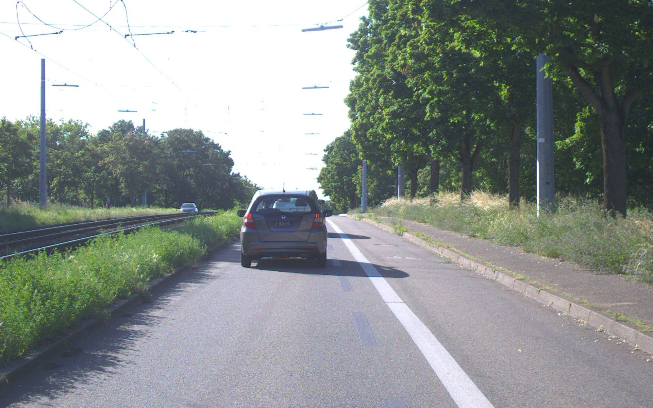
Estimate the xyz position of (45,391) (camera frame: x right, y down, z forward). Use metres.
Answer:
(-2.08, 1.42, 8.68)

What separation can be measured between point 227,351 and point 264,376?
1.63m

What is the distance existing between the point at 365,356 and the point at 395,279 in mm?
9193

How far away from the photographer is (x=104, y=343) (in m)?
11.4

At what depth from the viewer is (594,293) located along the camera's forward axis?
15.8 m

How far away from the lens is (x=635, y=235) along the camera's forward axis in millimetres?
19168

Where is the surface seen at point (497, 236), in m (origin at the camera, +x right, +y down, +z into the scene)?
(4.83, 1.01, 32.51)

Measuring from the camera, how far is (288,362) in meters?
10.2

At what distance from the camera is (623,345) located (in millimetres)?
11885

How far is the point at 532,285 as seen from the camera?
18.1 m

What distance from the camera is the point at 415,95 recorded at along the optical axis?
46.4m

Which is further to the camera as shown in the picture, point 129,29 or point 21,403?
point 129,29

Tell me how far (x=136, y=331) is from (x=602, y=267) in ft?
31.9

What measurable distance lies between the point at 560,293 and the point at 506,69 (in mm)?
17867

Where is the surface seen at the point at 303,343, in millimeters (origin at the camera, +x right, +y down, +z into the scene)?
(-203, 1404, 11487)

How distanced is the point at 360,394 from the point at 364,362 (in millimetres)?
1581

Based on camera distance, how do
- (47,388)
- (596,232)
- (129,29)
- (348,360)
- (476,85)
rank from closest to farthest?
(47,388) < (348,360) < (596,232) < (129,29) < (476,85)

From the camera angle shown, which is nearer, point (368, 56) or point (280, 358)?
point (280, 358)

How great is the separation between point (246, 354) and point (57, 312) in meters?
1.73

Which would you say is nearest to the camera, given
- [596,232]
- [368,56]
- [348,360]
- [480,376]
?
[480,376]

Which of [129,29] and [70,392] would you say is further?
[129,29]

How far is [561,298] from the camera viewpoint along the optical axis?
52.0ft

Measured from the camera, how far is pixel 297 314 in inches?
553
